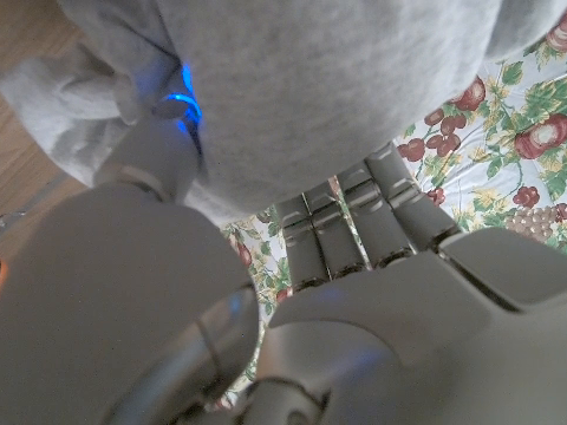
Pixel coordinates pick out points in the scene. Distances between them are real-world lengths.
The distance separating the spot at (519, 54) and the spot at (71, 32) is roughly six hundred seventy millimetres.
Between the spot at (525, 86) and the spot at (482, 172), the distance is one hundred sixty-one millimetres.
Relative to the camera, the spot at (525, 86) sits at a depth of four hundred seventy-seven millimetres.
The distance from the camera to the spot at (415, 129) is five hundred fourteen millimetres.
The Euclidean distance from the spot at (529, 144) to the spot at (415, 129) measures two hundred twenty-six millimetres.
